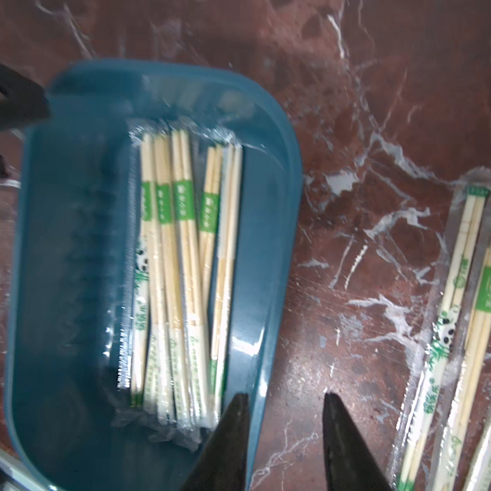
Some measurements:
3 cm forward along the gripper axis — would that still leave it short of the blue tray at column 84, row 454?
Yes.
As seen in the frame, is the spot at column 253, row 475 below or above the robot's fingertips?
Below.
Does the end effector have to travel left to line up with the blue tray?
Yes.
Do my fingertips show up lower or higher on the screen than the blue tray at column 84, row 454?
Higher.
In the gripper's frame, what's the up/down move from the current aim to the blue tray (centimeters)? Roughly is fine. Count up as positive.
-12
